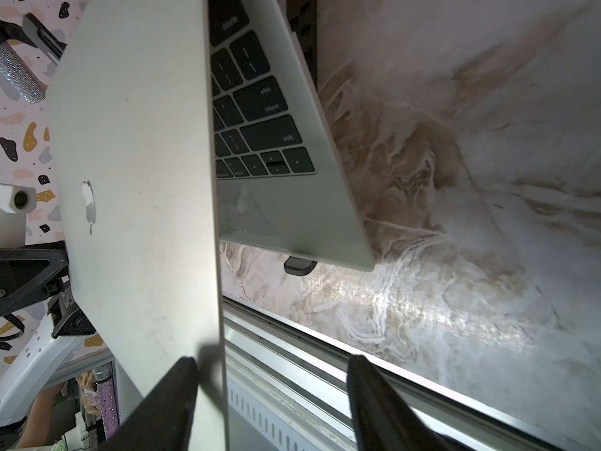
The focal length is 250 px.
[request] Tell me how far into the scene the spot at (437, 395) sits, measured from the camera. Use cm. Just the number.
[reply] 19.3
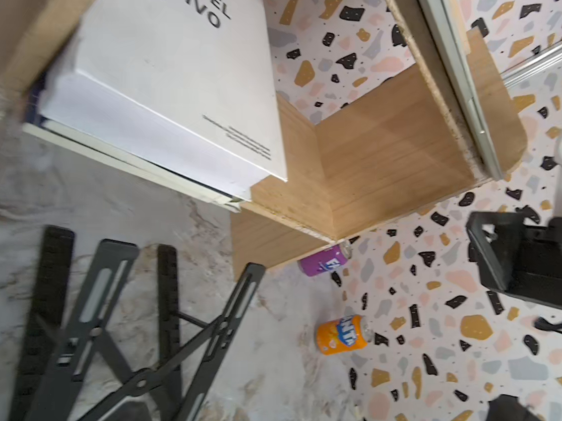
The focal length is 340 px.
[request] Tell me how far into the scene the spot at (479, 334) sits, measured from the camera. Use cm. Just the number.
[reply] 68.4
